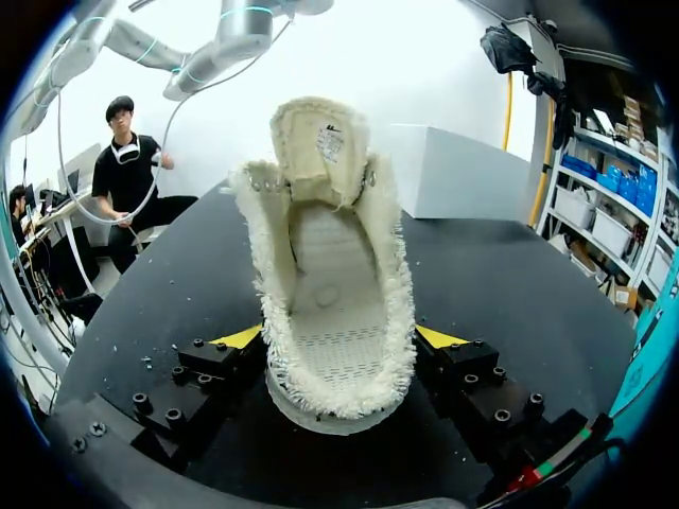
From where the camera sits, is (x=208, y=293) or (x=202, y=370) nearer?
(x=202, y=370)

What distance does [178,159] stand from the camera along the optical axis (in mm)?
1245

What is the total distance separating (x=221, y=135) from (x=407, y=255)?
154.8 cm

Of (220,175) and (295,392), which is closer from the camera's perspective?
(295,392)

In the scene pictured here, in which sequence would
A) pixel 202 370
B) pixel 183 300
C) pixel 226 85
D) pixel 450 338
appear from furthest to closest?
pixel 226 85
pixel 183 300
pixel 450 338
pixel 202 370

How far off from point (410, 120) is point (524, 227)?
128.8 centimetres

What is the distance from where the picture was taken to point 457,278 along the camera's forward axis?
0.199 metres

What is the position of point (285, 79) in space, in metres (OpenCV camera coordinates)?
(-0.343, -1.109, 1.104)

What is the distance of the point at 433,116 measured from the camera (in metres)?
1.288

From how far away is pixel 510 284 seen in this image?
190 mm

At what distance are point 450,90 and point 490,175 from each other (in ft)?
4.733

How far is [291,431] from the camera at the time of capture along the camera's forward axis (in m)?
0.081

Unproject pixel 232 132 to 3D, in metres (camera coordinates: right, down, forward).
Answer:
(-0.715, -0.802, 1.235)

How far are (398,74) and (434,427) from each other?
1696mm

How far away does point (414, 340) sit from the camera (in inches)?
3.68

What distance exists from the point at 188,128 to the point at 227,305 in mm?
1670

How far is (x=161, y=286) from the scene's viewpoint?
0.515 feet

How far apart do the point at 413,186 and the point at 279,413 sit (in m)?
0.324

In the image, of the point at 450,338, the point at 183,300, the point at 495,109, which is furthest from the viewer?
the point at 495,109

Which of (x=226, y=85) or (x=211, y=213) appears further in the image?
(x=226, y=85)

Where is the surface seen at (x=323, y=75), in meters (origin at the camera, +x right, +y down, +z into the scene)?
(-0.104, -1.136, 1.127)

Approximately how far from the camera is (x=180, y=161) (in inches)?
49.42

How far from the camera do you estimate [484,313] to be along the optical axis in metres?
0.156
